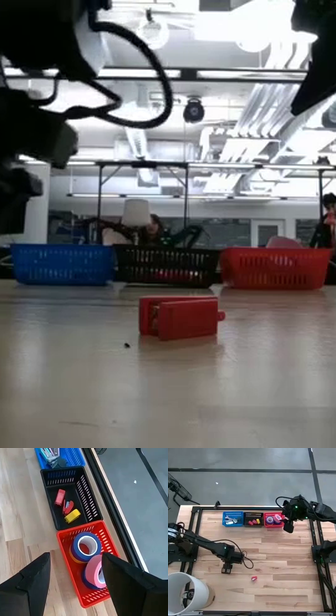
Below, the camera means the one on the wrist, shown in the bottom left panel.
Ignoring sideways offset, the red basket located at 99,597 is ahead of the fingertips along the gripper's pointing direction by 0.131m.
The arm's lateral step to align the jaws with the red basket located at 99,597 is 0.059m right.
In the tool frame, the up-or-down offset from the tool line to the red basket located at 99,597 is 0.165m down.
